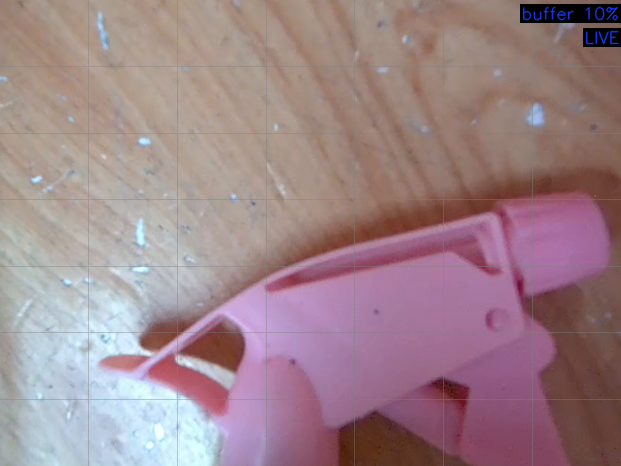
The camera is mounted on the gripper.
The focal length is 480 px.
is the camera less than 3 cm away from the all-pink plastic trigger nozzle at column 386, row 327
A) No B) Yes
A
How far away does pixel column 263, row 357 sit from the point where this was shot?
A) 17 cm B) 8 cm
B
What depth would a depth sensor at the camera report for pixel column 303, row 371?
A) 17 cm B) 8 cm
B
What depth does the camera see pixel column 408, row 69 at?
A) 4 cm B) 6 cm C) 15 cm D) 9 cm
D
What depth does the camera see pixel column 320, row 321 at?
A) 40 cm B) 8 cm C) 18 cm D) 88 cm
B
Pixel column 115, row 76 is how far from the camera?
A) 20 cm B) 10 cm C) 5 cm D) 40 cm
B
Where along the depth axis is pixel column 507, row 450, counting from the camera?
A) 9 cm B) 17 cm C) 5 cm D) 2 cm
A
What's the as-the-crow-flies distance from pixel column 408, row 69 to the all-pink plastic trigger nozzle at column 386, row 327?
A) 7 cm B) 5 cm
B
